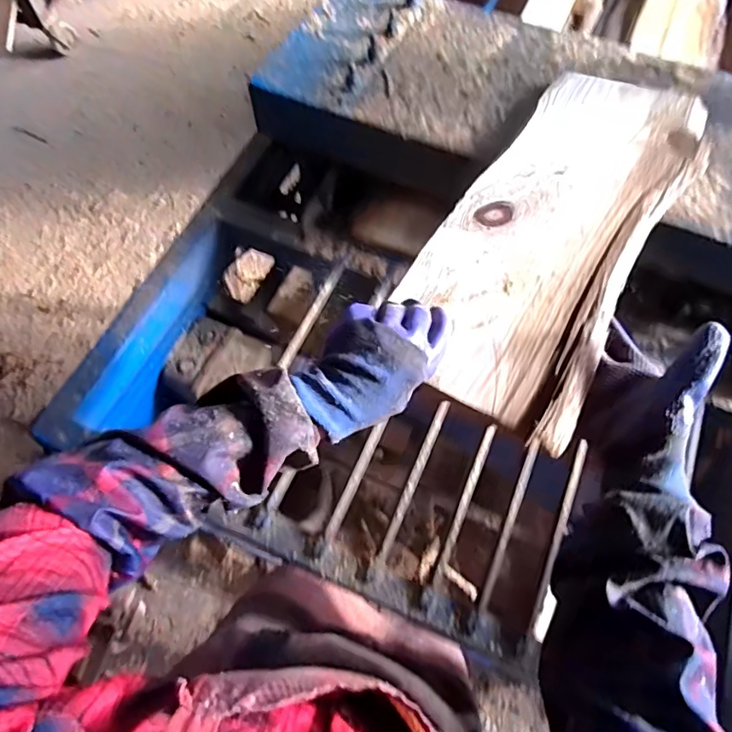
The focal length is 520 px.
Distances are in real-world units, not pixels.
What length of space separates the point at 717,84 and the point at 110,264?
1781 millimetres

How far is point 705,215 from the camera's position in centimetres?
62.6

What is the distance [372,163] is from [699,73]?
47.4cm

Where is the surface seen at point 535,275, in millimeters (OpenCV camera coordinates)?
(168, -90, 522)

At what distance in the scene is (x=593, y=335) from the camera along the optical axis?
0.476m

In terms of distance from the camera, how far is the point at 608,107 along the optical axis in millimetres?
660

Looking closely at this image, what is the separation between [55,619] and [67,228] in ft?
6.543

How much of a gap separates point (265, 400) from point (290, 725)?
0.206 metres

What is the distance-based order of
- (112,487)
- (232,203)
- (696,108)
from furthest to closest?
(232,203), (696,108), (112,487)

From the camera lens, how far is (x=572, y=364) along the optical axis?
45.9 cm

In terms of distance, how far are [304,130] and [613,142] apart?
42.3 cm

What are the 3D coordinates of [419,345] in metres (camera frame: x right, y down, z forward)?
(0.045, -0.018, 0.442)

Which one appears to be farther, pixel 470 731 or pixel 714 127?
pixel 714 127

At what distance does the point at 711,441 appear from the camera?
28.78 inches

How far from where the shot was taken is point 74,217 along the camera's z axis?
1943 mm

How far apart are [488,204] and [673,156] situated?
0.216 metres

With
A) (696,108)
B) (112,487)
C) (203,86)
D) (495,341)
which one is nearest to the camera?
(112,487)

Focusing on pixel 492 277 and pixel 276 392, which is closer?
pixel 276 392

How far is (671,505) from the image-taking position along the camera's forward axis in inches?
15.41

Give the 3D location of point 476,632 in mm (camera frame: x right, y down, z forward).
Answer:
(118, 284, 559)

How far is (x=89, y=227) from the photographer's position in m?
1.927

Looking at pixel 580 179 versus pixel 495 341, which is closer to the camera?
pixel 495 341

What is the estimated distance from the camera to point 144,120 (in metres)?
2.187
